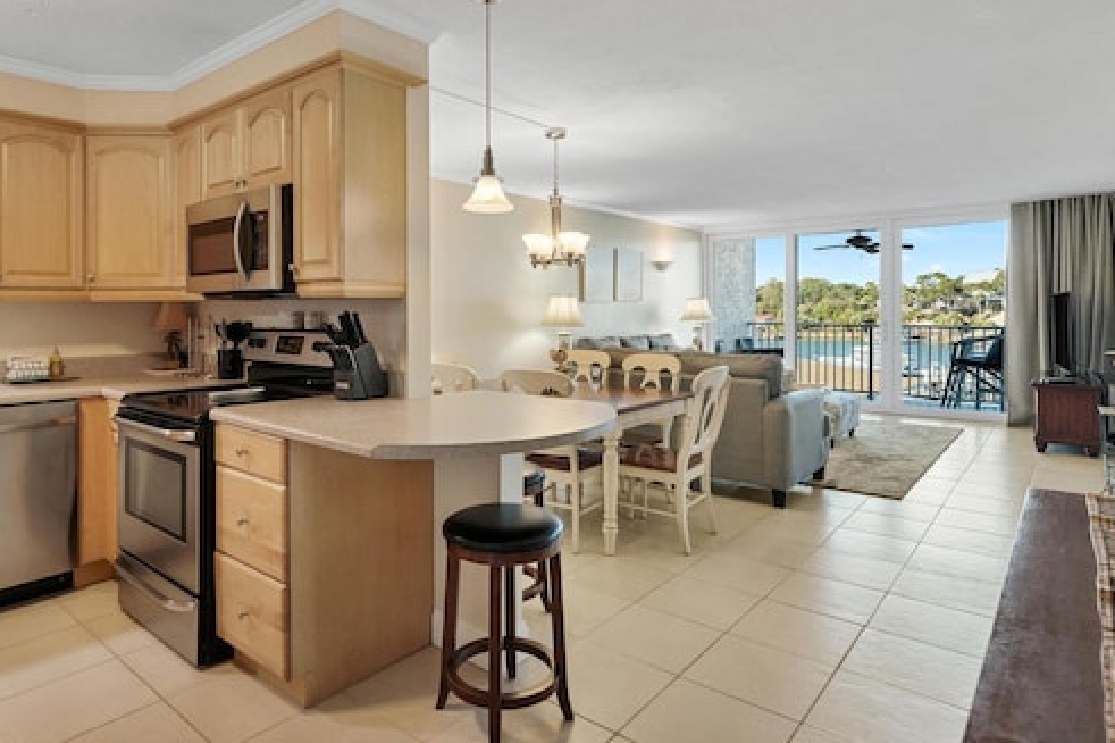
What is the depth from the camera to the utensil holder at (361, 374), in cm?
259.2
